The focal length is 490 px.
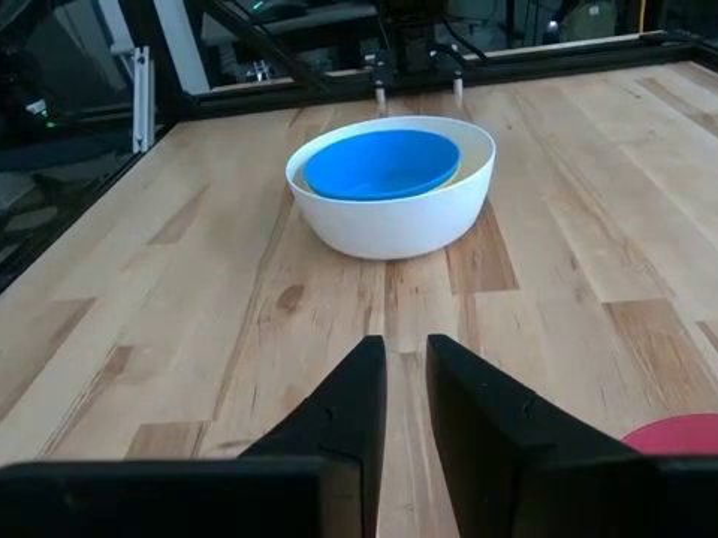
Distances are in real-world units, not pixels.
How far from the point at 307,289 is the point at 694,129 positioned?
1.356ft

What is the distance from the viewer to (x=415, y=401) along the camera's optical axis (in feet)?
0.823

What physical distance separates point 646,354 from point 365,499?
0.246m

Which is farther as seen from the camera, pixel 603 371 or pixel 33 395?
pixel 33 395

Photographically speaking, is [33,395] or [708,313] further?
[33,395]

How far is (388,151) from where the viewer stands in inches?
16.27

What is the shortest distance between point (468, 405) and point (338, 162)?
35.0 centimetres

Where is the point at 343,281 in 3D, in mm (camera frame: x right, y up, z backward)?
(-11, -9, -343)

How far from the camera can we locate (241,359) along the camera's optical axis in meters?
0.294

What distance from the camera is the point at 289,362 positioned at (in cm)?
28.6

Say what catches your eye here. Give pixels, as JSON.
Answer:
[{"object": "yellow bowl", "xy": [452, 181]}]

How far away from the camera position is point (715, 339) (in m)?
0.255

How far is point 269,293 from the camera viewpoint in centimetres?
34.3

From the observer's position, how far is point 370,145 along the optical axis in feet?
1.361

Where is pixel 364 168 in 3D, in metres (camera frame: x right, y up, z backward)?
(0.005, 0.087, -0.417)

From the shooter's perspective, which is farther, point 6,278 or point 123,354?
point 6,278

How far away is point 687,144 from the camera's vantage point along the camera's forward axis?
1.453ft

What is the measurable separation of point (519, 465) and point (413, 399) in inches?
7.83
